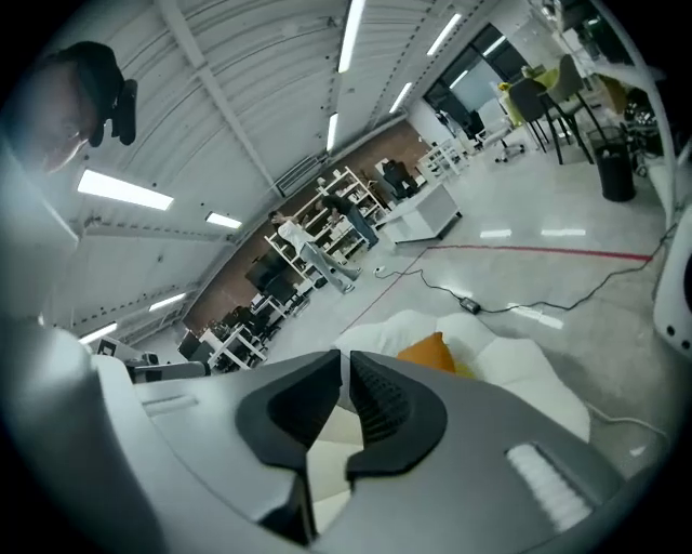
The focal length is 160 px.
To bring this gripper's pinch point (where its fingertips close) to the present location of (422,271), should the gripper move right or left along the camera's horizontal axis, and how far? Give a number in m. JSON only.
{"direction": "right", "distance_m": 0.646}

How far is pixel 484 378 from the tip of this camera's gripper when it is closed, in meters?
0.461

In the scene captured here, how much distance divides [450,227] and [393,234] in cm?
80.4

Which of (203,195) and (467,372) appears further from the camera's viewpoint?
(203,195)

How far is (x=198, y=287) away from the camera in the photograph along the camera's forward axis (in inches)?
159.35

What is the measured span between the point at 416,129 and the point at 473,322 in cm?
689.2

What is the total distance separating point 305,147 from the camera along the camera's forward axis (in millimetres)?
3331

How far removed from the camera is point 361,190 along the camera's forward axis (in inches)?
170.22

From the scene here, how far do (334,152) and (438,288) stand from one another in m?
4.892

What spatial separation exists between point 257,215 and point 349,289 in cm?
370.9

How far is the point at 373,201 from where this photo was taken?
4421 millimetres

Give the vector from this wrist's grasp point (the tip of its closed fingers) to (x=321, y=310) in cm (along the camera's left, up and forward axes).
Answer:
(39.5, -55.9, 246.6)

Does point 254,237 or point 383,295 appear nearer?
point 383,295

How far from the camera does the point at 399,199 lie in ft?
11.029

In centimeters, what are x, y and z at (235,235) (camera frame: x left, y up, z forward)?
(321.8, 105.4, 414.5)

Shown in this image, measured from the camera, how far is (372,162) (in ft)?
14.451

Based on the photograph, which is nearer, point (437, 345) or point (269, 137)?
point (437, 345)

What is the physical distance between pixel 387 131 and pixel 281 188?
396.7cm

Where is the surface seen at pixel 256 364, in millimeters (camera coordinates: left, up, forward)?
(1844, -1894, 2858)

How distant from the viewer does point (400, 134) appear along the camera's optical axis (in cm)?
441.2

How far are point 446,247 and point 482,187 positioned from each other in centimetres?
119.1

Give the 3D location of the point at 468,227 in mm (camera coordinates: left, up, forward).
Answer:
(-1078, 390, 1229)

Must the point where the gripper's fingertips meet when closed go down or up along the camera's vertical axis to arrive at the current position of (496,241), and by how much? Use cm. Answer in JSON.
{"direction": "up", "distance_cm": 25.2}

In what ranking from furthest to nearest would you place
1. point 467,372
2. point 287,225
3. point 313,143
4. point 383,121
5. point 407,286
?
1. point 383,121
2. point 313,143
3. point 287,225
4. point 407,286
5. point 467,372

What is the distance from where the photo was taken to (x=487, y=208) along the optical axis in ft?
3.938

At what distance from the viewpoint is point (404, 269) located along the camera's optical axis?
1.558 metres

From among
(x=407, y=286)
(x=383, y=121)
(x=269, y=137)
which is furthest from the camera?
(x=383, y=121)
